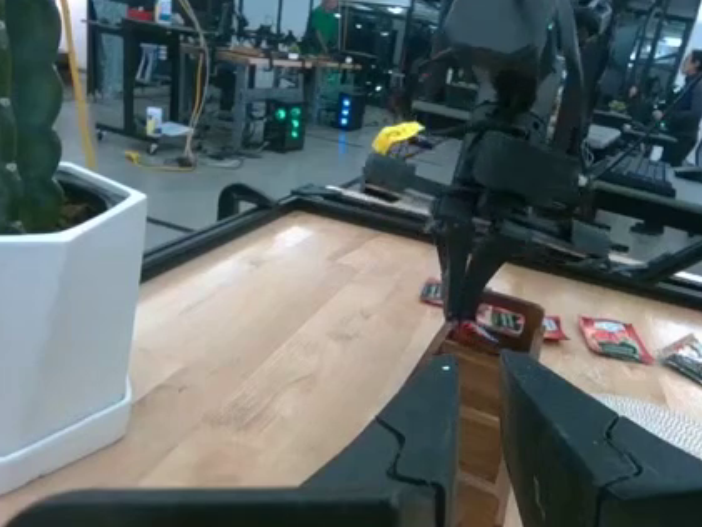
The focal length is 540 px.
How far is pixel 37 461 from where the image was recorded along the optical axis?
302 millimetres

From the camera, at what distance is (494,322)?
1.297 ft

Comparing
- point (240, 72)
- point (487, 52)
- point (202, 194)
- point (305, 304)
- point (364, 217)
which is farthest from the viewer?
point (240, 72)

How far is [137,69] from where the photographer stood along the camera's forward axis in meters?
3.934

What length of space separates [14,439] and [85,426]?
0.034 meters

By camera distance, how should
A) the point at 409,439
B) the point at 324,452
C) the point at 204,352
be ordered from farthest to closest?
1. the point at 204,352
2. the point at 324,452
3. the point at 409,439

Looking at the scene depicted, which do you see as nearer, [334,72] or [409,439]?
[409,439]

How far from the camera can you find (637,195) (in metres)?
1.054

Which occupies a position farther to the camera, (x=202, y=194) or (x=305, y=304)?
(x=202, y=194)

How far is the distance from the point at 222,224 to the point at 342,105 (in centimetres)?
397.2

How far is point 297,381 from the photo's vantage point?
41.3cm

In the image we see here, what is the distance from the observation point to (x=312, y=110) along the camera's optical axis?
443.9 cm

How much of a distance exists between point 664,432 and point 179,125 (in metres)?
4.156

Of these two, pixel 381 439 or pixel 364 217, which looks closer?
pixel 381 439

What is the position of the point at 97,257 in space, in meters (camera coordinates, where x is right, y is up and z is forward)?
(-0.126, 0.003, 0.289)

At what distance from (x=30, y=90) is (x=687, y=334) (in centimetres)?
62.9

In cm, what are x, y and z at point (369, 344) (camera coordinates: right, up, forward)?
(1.7, -7.1, 47.5)

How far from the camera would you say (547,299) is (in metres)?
0.625

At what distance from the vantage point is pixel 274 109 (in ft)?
13.453

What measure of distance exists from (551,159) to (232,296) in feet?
1.078

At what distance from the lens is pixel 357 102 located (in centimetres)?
442.9

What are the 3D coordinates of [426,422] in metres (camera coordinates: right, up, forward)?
(0.010, -0.022, 0.073)

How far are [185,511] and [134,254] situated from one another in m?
0.302
